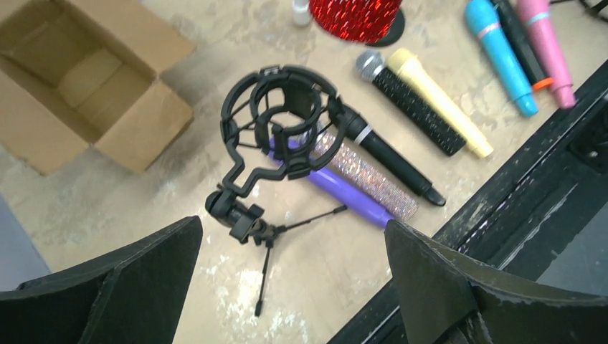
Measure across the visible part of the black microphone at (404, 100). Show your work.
Real span ≈ 22.7 cm
Opposite edges: (360, 55), (455, 152)
Apparent span = sqrt((455 - 360)^2 + (152 - 55)^2) = 136 px
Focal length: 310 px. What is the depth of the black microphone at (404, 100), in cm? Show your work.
Depth = focal length * real span / apparent span = 310 * 22.7 / 136 = 51.7 cm
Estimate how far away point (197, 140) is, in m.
0.538
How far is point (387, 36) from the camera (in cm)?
57.1
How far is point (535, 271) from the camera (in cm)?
47.5
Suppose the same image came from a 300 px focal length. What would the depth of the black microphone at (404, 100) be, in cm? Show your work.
Depth = focal length * real span / apparent span = 300 * 22.7 / 136 = 50.1 cm
